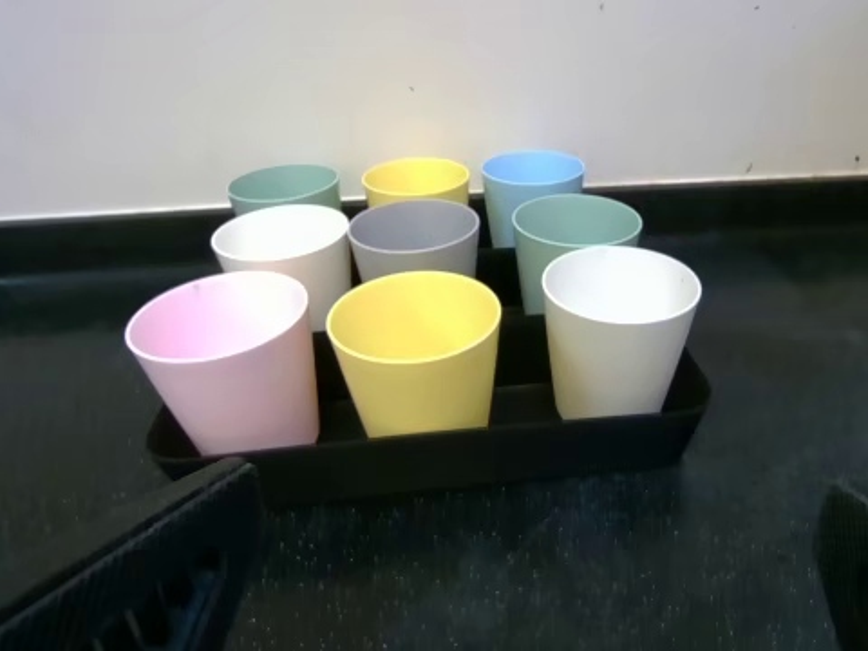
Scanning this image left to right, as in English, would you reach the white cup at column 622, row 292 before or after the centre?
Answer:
after
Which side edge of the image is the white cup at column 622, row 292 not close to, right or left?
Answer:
left
